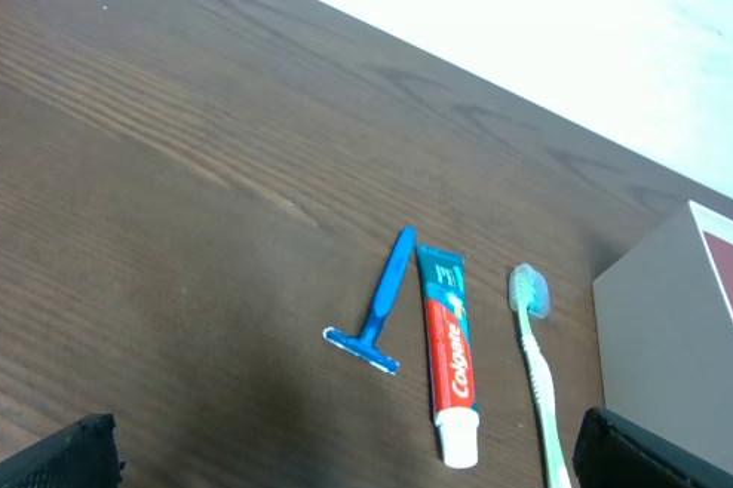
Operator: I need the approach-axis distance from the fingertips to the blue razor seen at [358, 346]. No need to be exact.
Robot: That'd be 0.15 m.
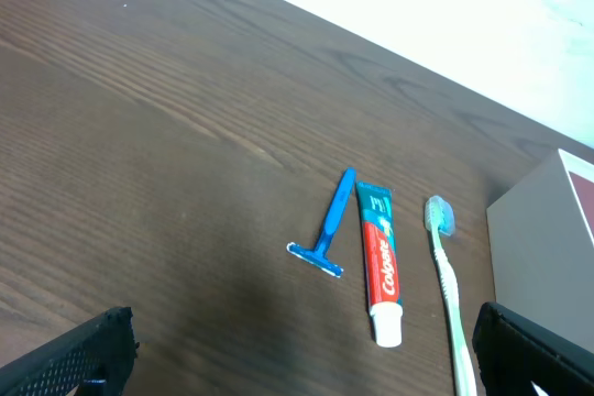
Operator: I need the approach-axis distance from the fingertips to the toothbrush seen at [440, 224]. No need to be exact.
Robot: That'd be 0.21 m.
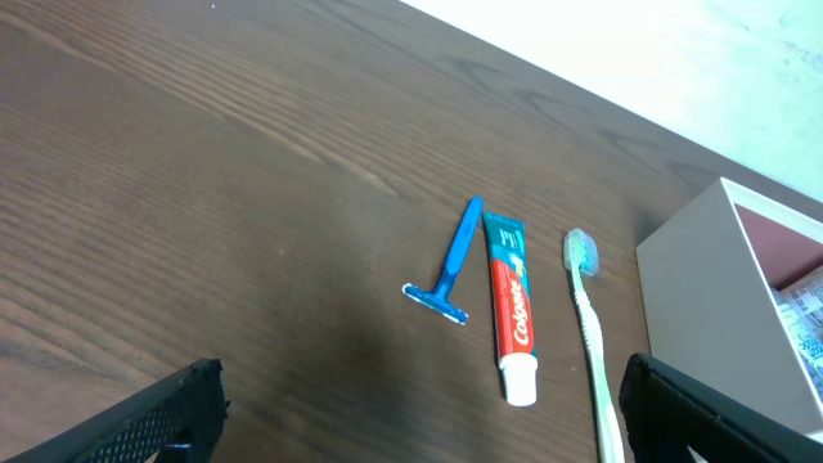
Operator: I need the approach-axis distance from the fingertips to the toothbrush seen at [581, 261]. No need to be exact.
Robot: That'd be 0.21 m.
